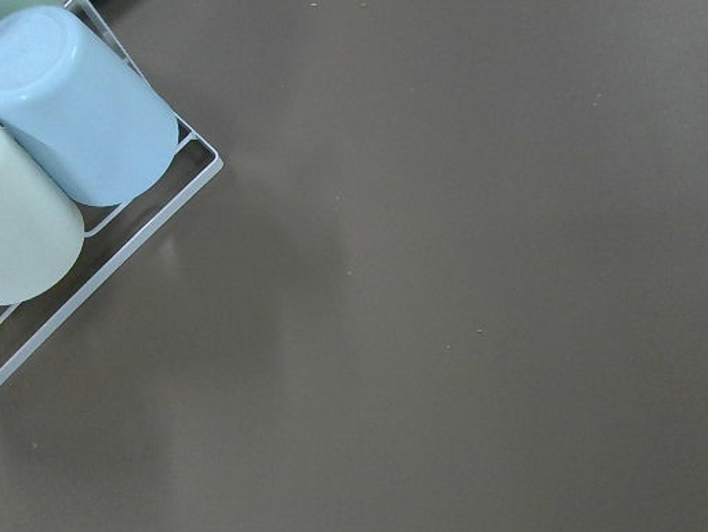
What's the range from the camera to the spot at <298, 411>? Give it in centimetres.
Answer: around 39.9 centimetres
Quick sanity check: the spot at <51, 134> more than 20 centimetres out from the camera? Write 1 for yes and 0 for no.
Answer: 1
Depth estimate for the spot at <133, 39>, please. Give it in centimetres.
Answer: around 46.9 centimetres
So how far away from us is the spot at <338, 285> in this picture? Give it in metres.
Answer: around 0.417 metres
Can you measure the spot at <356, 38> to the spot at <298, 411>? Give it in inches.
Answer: around 10.4 inches
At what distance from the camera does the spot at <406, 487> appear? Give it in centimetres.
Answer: around 38.5 centimetres
